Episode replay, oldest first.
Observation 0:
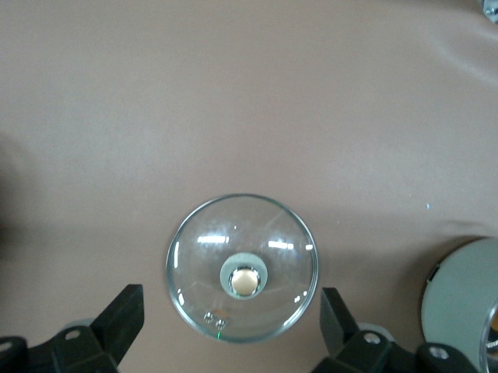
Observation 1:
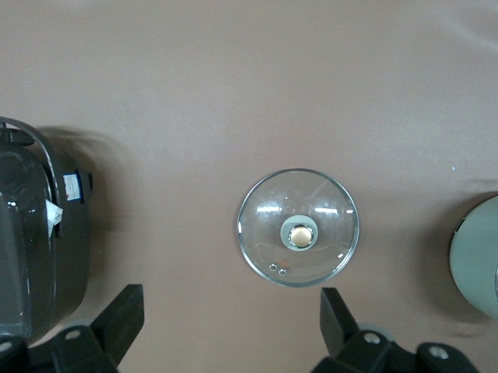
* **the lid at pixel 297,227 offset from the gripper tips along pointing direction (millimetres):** 378
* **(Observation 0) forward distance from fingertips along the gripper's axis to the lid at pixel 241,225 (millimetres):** 314
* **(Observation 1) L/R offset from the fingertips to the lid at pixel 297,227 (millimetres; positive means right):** +93
